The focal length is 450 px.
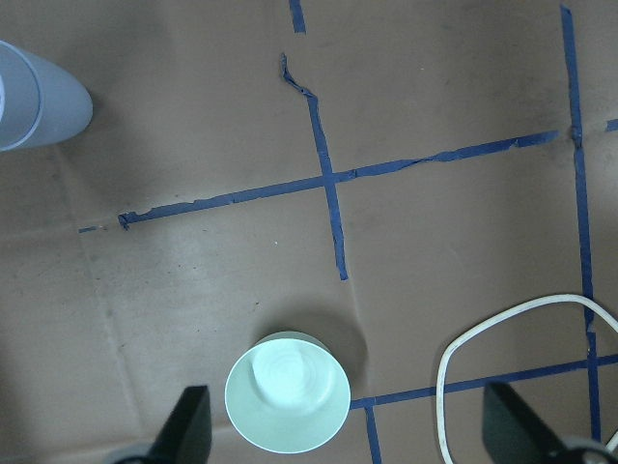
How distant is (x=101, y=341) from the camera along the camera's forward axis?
0.46 metres

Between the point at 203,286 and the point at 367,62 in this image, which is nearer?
the point at 367,62

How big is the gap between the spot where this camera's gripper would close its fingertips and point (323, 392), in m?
0.33

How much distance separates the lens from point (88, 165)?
42.4 cm

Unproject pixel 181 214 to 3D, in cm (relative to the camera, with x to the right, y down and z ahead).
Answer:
(-13.0, -1.4, 43.3)

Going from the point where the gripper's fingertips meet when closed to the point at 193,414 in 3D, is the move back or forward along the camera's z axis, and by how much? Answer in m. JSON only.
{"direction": "back", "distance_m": 0.035}

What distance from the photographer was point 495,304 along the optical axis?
17.76 inches

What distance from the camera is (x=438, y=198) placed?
0.43 metres

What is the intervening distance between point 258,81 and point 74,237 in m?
0.23

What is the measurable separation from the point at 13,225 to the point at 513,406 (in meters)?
0.47

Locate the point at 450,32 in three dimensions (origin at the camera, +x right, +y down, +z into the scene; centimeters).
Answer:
(12.2, -17.7, 40.1)

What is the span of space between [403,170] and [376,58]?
0.345 ft

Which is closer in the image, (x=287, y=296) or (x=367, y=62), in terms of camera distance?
(x=367, y=62)

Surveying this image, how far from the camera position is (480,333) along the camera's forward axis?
457 mm

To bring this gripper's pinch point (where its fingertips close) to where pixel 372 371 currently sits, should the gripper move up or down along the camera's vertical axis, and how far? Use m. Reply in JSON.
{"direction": "down", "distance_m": 0.089}

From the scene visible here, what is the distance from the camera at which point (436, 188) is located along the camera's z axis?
1.406 ft

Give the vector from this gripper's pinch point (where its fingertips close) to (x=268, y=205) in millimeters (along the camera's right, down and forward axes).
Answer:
(-55, -83, 272)

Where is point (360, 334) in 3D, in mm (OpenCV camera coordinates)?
(47, 109, 457)

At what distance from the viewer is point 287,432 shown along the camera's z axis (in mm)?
454

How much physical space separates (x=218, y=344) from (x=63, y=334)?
16.0 centimetres

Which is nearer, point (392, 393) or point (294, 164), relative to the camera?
point (294, 164)

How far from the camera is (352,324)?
0.46 meters

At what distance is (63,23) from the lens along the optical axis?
0.40m

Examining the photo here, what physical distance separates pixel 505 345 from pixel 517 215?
5.36 inches

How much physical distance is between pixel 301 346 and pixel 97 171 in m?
0.26
